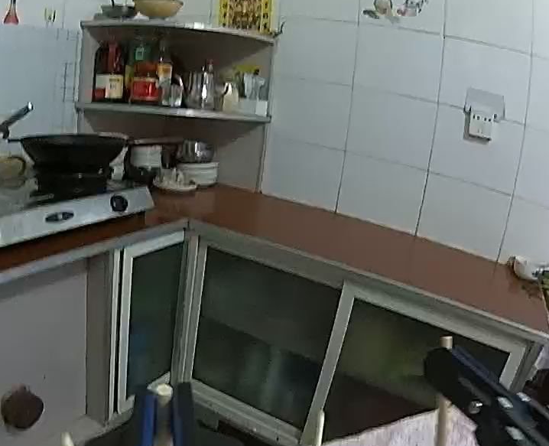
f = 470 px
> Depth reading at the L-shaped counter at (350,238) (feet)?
5.0
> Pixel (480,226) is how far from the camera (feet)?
5.3
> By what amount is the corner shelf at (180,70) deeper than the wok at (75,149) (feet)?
2.1
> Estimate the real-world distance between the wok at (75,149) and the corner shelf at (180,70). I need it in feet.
2.6
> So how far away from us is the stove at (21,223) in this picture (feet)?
3.2
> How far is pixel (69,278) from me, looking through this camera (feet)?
3.7
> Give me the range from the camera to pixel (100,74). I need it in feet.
5.4
